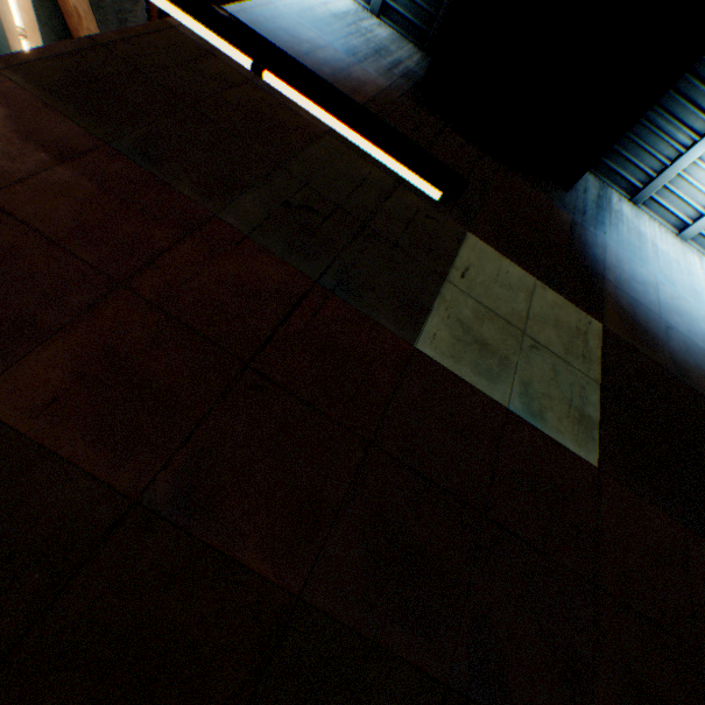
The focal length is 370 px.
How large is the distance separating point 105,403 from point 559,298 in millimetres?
6926

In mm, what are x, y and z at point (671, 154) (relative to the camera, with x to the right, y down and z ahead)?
(8336, -5168, 9592)

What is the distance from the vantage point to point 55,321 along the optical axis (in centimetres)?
343

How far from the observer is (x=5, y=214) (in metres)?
3.74

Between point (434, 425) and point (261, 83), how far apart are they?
21.0 feet

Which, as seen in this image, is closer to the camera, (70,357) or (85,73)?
(70,357)

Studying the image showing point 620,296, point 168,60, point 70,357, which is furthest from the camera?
point 620,296

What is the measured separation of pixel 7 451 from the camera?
9.37 feet

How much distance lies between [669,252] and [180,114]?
38.2 feet

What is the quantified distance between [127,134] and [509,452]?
626 centimetres

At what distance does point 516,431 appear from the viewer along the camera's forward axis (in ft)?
15.6

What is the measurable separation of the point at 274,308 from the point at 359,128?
206cm

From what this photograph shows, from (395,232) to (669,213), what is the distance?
9793 millimetres

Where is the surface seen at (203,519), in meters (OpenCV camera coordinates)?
(-1.23, 1.37, 3.09)

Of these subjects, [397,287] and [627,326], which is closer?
[397,287]

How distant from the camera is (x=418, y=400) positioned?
4448 mm

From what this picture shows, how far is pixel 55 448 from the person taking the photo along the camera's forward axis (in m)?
2.97

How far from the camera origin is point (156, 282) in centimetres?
397

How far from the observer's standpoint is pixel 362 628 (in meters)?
3.11

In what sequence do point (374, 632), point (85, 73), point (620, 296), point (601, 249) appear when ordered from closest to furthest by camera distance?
point (374, 632) < point (85, 73) < point (620, 296) < point (601, 249)

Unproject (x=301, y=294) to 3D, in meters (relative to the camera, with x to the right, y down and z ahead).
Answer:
(-0.62, -0.71, 4.58)

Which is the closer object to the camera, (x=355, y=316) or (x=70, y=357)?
(x=70, y=357)

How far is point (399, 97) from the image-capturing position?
8188 mm
